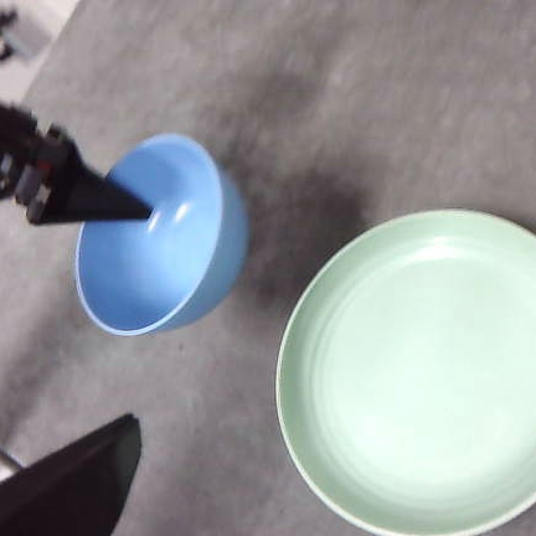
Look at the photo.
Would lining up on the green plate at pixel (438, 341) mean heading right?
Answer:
Yes
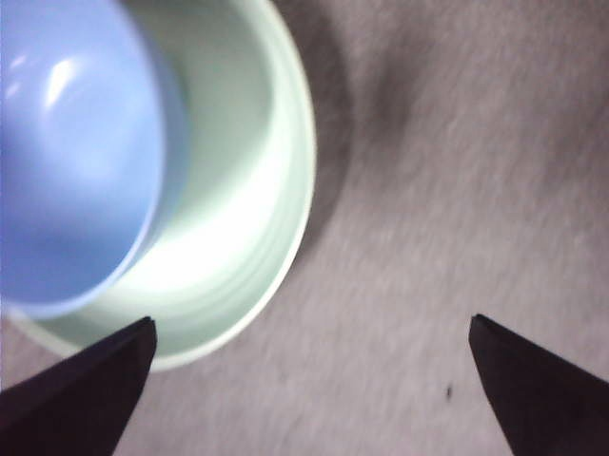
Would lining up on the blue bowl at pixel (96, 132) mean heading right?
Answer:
No
